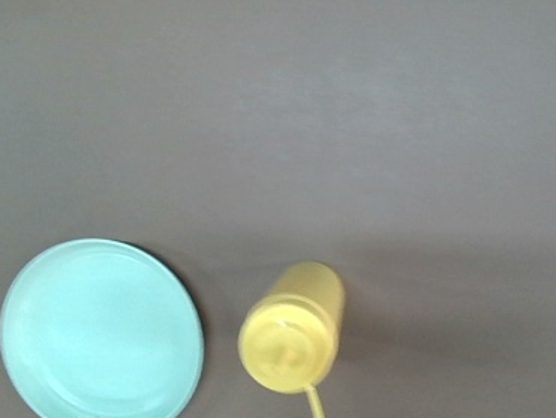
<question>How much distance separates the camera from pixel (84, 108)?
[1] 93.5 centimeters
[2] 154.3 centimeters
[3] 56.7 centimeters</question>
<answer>3</answer>
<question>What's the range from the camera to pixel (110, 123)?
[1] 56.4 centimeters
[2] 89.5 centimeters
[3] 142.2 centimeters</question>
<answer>1</answer>
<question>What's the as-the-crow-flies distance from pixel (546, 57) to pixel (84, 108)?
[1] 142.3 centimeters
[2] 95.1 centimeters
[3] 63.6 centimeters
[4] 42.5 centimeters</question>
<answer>4</answer>
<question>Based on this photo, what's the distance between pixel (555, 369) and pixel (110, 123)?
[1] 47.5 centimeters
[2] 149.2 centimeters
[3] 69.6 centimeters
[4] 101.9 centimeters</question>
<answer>1</answer>
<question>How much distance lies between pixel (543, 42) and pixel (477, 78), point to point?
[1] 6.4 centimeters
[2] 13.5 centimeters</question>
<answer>1</answer>
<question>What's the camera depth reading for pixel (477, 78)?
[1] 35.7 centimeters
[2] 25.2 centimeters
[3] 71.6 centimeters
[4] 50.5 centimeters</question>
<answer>4</answer>
